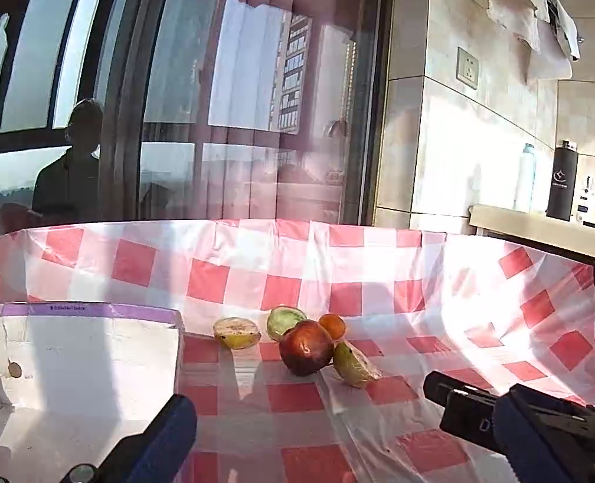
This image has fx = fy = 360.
Nearer to camera: point (445,318), or point (370,65)?
A. point (370,65) B. point (445,318)
Answer:
B
How much extra distance from the camera does point (75,71) have compared with point (365,200)?
A. 177.8 cm B. 85.3 cm C. 370.8 cm D. 772.9 cm
Answer:
B
Report the point-to-point distance between point (75,71) and point (460,92).
A. 115.9 cm B. 201.3 cm C. 349.6 cm
Answer:
B
How far is point (251,89) from where the picture was taken?
A. 71.0 cm B. 47.2 cm
Answer:
A
what is distance of point (552,200) to the camera
A. 684.2 cm B. 321.7 cm C. 151.3 cm D. 71.1 cm
Answer:
D
what is distance between point (365,200) and point (370,65)
A. 14.9 cm B. 32.5 cm C. 6.9 cm D. 3.2 cm
Answer:
B
